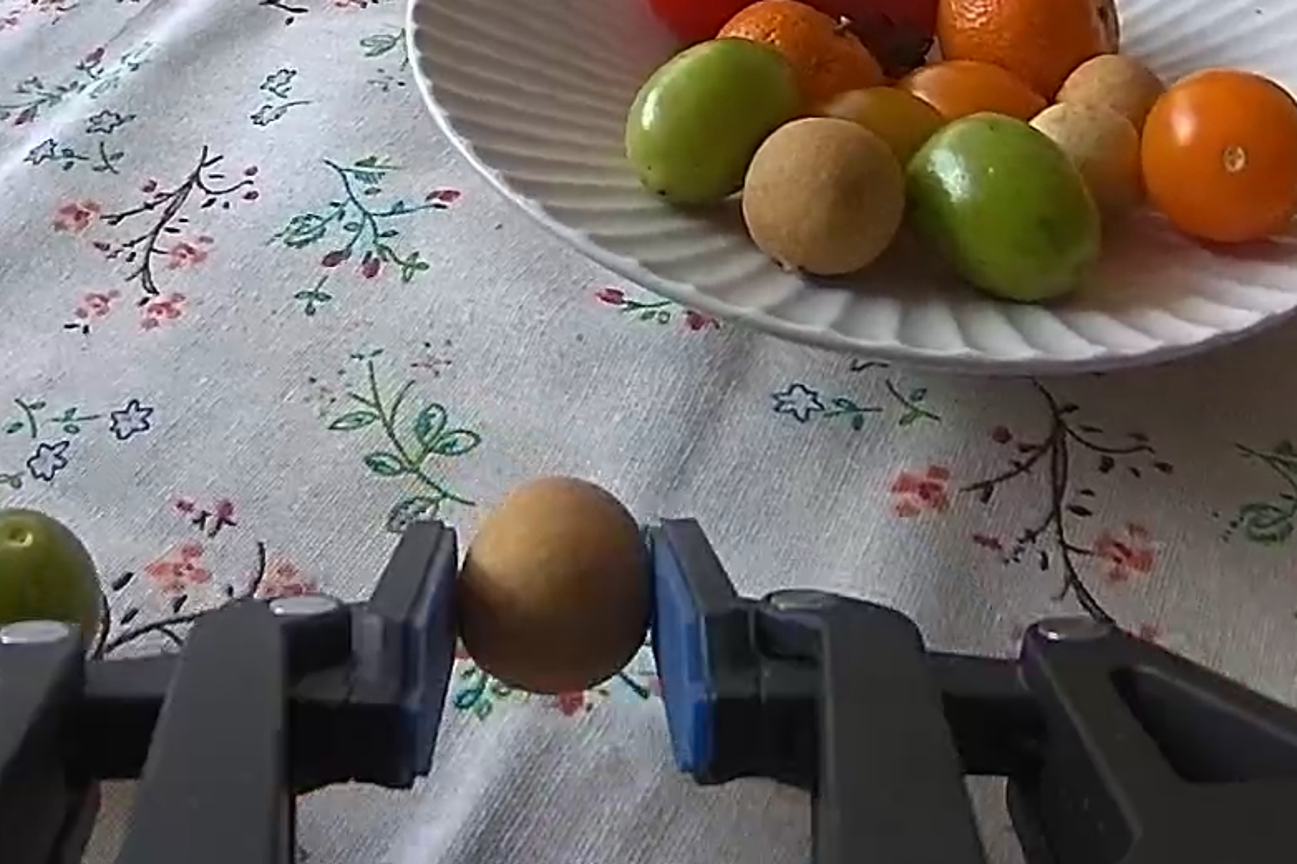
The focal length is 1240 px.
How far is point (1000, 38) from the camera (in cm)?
23.7
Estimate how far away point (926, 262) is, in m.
0.198
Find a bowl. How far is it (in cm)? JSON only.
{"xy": [528, 131], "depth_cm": 22.7}
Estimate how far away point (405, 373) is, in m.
0.231
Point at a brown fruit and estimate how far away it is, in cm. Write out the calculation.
Pixel: (554, 586)
Edges: (554, 476), (554, 695)
Size in pixels = 695 - 476 = 219 px
Real size: about 2.3 cm
Depth = focal length * real size / size in pixels = 1240 * 2.3 / 219 = 13.0 cm
